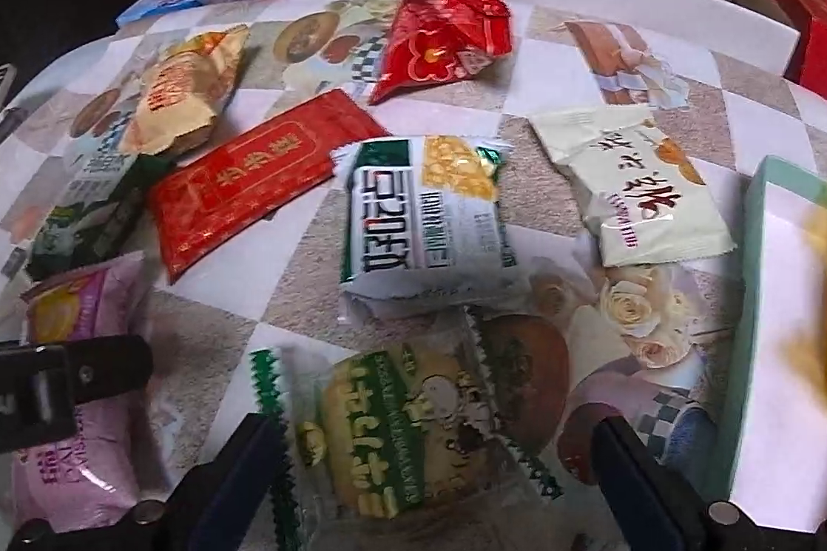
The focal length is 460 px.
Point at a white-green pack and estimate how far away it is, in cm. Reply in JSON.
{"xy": [429, 225], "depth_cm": 14.3}
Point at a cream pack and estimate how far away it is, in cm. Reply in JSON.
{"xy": [640, 186], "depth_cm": 15.6}
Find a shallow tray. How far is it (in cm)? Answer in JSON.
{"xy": [754, 305], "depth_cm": 11.8}
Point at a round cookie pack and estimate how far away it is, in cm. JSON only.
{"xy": [393, 430], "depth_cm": 11.9}
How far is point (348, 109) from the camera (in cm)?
21.1
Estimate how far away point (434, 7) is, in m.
0.176
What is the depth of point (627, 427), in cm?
9.7
